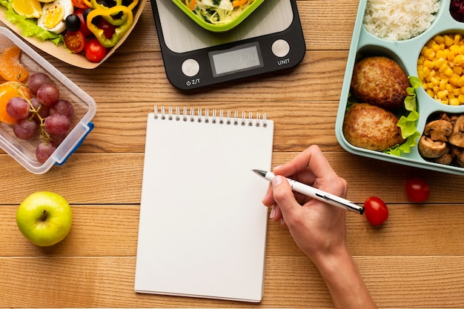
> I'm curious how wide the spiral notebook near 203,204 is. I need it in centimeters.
I'd estimate 15.0 centimeters.
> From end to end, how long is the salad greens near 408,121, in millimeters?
My estimate is 92 millimeters.
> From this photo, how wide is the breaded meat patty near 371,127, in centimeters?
Maybe 5.0 centimeters.
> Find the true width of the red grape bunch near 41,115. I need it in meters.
Around 0.072 meters, I'd say.
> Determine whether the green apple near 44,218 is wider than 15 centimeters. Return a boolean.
false
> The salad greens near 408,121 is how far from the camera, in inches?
About 33.7 inches from the camera.
